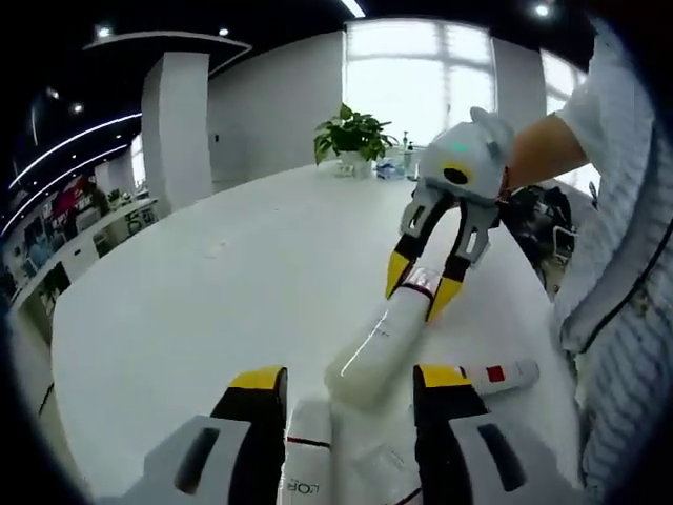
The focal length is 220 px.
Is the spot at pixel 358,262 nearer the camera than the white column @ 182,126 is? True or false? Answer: true
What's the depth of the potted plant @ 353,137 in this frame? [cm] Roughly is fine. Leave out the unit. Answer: 97
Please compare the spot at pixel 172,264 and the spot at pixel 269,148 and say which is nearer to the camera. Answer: spot at pixel 172,264
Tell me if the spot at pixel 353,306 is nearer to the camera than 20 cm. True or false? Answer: false
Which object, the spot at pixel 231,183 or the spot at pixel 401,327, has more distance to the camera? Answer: spot at pixel 231,183
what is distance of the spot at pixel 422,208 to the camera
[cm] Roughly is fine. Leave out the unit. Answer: 22
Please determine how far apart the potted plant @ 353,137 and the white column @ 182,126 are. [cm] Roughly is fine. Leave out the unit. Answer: 225
